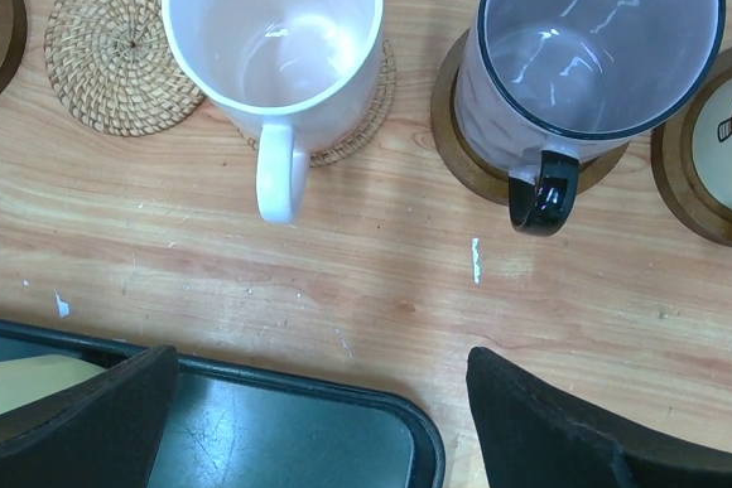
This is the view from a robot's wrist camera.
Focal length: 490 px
> If the end effector travels 8.4 cm straight along where it's pointed, does it stop short of the tan coaster at (362, 135)?
Yes.
> What distance along the pointing axis separates the jaws from the woven coaster at (115, 75)? A rough figure will do. Reply in plain English.
The axial distance from the jaws to the woven coaster at (115, 75) is 21 cm.
> Relative to the gripper, how far over to the left or right is the woven coaster at (115, 75)? A rough figure will do. Reply in plain English.
With respect to the gripper tips, the lateral displacement of the woven coaster at (115, 75) is 13 cm to the left.
> From the camera, how far is the white cup at (289, 64)? A rough figure will do. Reply in plain English.
The distance between the camera and the white cup at (289, 64) comes out to 28 cm.
> how far left-right is the tan coaster at (362, 135) relative to the hand
A rough figure will do. Reply in plain English.
Taken left-right from the claw, the tan coaster at (362, 135) is located 2 cm to the right.
